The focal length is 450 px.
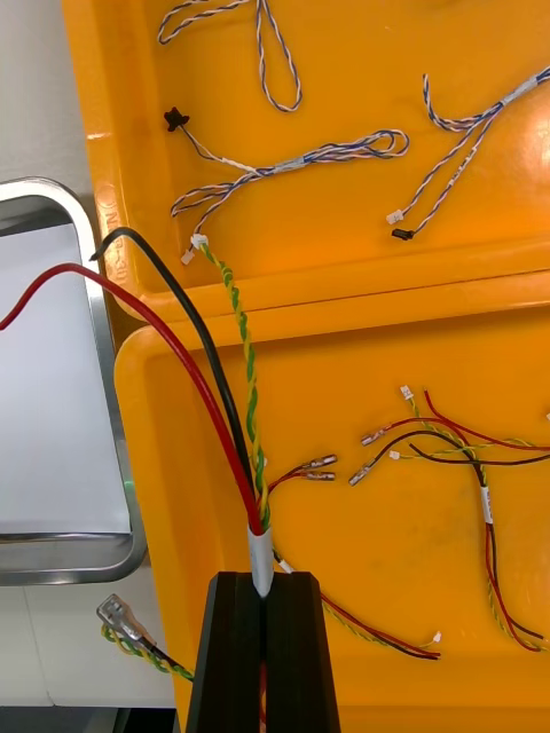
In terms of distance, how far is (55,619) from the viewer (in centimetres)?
34.6

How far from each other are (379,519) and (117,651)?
22.7 centimetres

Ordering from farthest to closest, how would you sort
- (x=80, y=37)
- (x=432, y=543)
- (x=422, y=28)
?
(x=432, y=543) → (x=422, y=28) → (x=80, y=37)

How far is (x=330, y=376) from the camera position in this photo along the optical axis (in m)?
0.284

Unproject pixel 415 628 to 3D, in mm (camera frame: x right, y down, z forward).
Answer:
(101, 177, 301)

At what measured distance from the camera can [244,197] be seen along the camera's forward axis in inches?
10.79

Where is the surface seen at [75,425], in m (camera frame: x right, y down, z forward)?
(-0.132, 0.041, 0.312)

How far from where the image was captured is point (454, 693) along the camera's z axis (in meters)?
0.305

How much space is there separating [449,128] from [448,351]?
12.6 cm

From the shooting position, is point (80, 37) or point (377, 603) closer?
point (80, 37)

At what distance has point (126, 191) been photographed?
0.727 ft

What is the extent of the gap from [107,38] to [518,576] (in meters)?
0.386

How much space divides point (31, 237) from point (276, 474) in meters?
0.224

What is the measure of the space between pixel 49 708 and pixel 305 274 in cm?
40.8

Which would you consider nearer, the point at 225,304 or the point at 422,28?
the point at 225,304

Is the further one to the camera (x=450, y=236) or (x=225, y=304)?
(x=450, y=236)

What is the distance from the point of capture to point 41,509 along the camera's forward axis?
12.86 inches

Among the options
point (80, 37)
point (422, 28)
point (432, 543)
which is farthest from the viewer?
point (432, 543)

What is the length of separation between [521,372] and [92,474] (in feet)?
0.944

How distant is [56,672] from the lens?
1.162 ft

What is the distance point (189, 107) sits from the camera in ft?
0.885

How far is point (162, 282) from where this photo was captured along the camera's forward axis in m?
0.241

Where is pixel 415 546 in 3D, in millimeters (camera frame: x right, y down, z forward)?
(98, 118, 293)
